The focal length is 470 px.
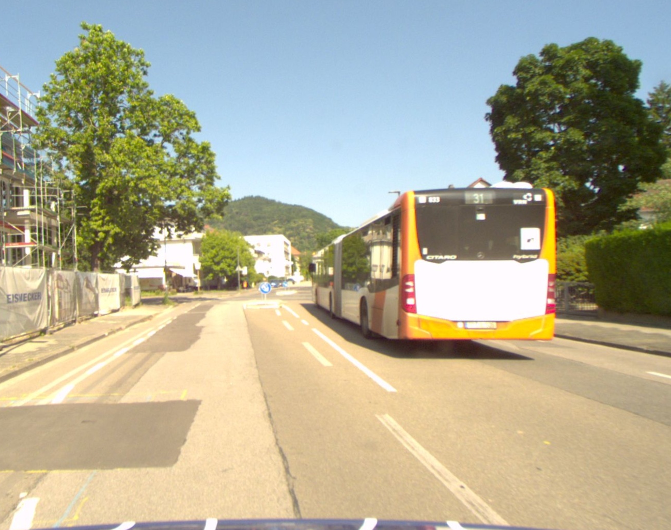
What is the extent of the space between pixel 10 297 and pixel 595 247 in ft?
53.8

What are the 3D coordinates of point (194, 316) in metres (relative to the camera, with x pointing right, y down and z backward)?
(-6.77, 2.40, -21.13)

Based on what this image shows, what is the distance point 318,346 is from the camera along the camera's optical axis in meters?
11.0

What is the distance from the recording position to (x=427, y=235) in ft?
26.8

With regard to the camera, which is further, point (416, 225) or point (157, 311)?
point (157, 311)

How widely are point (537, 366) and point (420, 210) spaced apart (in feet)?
11.7

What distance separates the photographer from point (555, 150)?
26.0 m

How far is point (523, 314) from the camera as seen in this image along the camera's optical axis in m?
8.36

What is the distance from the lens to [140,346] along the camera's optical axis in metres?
11.7

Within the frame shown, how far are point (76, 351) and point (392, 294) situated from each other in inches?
302

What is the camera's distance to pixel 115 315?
68.2 ft

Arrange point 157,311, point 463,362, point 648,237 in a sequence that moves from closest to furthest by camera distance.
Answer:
point 463,362 → point 648,237 → point 157,311

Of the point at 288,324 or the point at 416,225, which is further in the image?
the point at 288,324

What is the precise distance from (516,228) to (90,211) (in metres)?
28.2

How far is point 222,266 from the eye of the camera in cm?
6128

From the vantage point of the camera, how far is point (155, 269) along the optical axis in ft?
174

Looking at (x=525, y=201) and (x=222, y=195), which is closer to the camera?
(x=525, y=201)

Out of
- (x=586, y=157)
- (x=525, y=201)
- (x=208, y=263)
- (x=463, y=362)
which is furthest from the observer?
(x=208, y=263)

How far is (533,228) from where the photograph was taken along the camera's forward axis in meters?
8.41

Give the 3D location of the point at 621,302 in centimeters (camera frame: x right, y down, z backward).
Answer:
(748, 111, -1567)

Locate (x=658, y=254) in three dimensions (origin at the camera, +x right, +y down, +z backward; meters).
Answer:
(7.53, -0.21, -14.23)

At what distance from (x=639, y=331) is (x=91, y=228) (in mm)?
26448

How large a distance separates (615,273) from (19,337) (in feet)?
53.7
